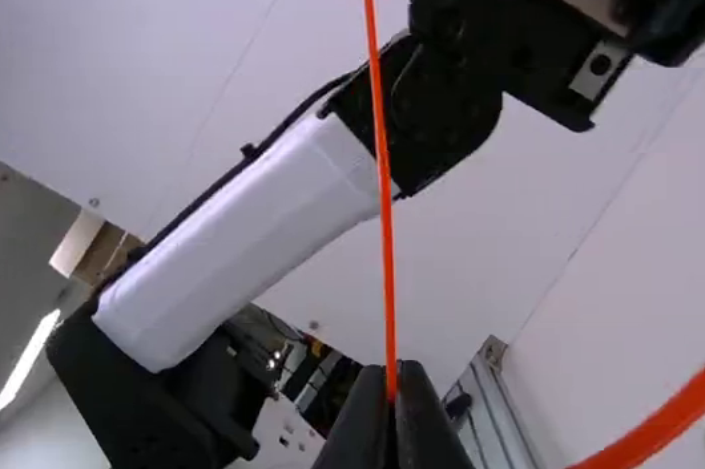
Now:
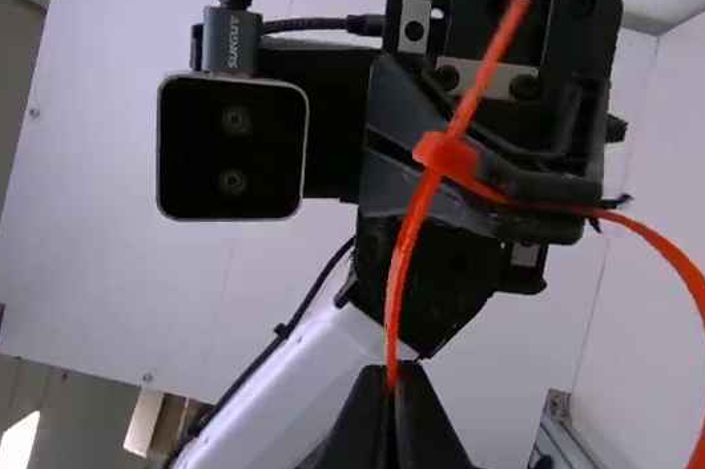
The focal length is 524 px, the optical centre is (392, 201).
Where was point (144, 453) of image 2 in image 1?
[68, 274]
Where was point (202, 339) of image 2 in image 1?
[162, 181]
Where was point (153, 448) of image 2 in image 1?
[79, 271]
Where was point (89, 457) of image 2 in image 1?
[13, 262]
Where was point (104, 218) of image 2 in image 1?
[88, 17]
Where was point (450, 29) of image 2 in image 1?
moved
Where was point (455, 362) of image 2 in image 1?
[410, 282]
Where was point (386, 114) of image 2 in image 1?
moved
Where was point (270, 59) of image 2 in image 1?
moved
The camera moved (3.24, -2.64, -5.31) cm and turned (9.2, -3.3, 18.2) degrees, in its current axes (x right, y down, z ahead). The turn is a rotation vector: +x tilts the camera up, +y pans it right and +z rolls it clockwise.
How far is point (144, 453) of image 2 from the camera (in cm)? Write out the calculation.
Same point in image 1: (68, 274)
Lens distortion: small
With the camera's turn undone = (68, 274) rotated by (-9.2, 3.3, -18.2) degrees = (145, 454)
Parallax in x = 145 - 144 = 1 px, too small to triangulate
Depth ≈ 271.9 cm
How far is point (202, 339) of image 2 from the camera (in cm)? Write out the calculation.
Same point in image 1: (162, 181)
Lens distortion: small
With the camera's turn undone = (162, 181) rotated by (-9.2, 3.3, -18.2) degrees = (211, 332)
Parallax in x = 211 - 202 = 9 px, too small to triangulate
Depth ≈ 84.0 cm
